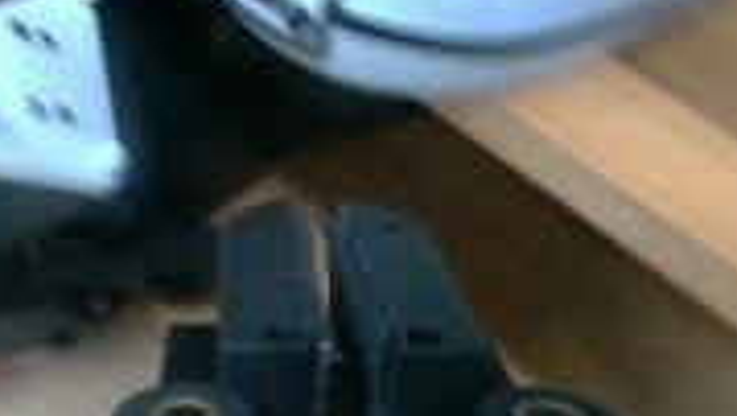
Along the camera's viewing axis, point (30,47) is 18.7 cm out.
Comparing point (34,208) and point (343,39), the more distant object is point (34,208).
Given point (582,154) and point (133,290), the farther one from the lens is point (133,290).
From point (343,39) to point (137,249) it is 16.1 cm.
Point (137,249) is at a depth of 26.3 cm.
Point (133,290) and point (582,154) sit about 16.8 cm from each other.
